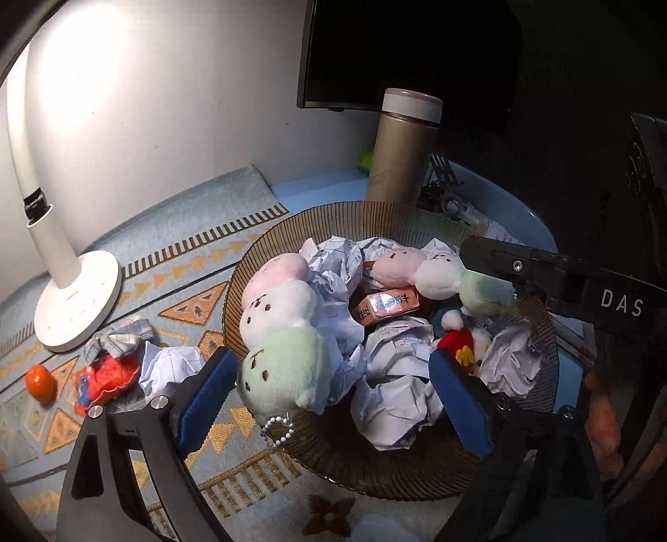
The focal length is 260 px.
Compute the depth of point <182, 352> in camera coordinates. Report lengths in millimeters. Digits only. 169
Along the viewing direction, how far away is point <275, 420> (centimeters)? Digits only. 9.6
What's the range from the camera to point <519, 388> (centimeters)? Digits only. 13.3
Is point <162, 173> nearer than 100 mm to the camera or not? nope
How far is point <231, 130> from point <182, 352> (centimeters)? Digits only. 32.5
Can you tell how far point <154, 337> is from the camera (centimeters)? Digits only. 20.0
